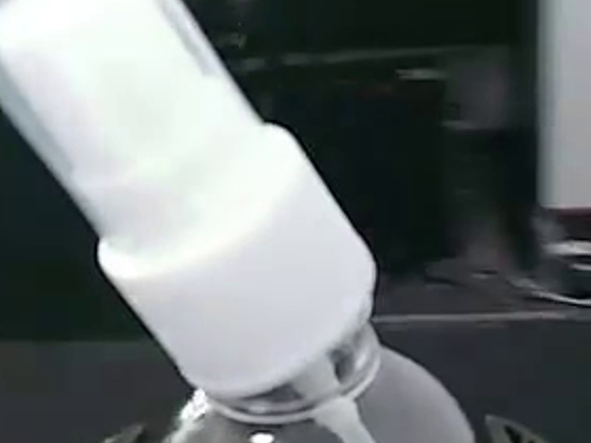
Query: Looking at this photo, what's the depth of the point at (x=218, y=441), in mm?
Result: Its depth is about 115 mm.
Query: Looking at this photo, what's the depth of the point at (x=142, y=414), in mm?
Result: Its depth is about 375 mm.
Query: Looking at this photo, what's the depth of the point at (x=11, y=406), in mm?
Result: Its depth is about 392 mm.
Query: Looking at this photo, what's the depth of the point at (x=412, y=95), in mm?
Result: Its depth is about 1554 mm.
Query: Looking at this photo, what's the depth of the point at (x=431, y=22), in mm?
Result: Its depth is about 1508 mm.
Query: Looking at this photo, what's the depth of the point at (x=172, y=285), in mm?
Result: Its depth is about 101 mm.
